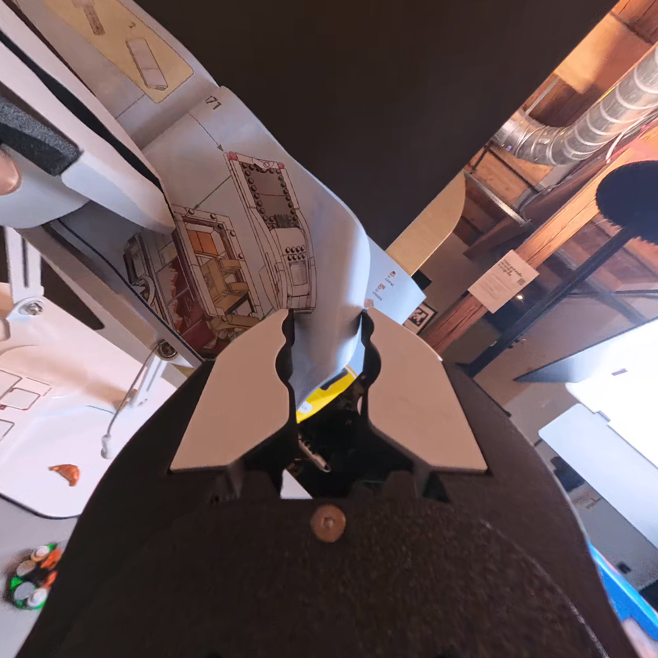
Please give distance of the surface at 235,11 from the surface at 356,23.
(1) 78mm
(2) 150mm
1
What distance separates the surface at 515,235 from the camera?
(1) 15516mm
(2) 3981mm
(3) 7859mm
2
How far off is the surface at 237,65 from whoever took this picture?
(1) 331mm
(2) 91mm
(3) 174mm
3
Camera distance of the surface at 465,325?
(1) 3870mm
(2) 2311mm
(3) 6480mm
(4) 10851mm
2
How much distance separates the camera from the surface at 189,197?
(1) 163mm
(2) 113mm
1
